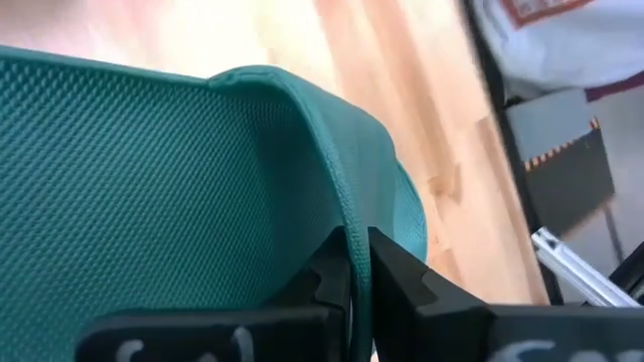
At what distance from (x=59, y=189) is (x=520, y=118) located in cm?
39.2

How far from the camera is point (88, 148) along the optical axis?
0.323 feet

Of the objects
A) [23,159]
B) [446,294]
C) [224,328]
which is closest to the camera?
[224,328]

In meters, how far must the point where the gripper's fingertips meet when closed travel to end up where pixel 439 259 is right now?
0.225

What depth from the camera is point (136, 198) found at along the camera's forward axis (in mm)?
106

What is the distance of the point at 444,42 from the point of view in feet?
1.009

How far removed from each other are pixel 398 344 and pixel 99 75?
110 millimetres

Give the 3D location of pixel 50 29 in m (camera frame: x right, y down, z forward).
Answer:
(-0.154, -0.088, 0.182)

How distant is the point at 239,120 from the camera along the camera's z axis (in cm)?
11.8

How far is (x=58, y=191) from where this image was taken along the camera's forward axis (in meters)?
0.096

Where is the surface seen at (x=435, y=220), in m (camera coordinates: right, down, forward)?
(0.103, 0.033, 0.304)

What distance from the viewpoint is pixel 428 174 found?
0.300 metres

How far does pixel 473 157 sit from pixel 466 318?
0.316 metres

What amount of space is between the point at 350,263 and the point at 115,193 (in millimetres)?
78

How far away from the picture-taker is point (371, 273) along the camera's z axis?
0.266 ft

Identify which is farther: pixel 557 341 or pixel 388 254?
pixel 388 254

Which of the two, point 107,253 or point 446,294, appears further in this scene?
point 107,253

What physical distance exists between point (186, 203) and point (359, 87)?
0.635 feet

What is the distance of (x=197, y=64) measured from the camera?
0.216 metres

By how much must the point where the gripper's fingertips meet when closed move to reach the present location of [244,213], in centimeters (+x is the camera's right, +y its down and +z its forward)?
(-4.1, -0.8, 1.7)

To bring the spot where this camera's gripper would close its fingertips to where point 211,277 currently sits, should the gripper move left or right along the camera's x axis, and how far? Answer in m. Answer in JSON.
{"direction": "left", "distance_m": 0.052}

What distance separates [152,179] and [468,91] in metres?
0.305

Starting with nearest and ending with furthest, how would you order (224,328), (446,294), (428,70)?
(224,328) < (446,294) < (428,70)

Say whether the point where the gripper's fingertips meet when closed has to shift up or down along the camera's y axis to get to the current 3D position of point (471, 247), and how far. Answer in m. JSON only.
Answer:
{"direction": "down", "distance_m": 0.043}

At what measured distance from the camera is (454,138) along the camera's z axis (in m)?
0.313

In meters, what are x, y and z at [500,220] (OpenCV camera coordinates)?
(0.185, 0.038, 0.342)

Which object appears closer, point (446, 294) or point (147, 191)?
point (446, 294)
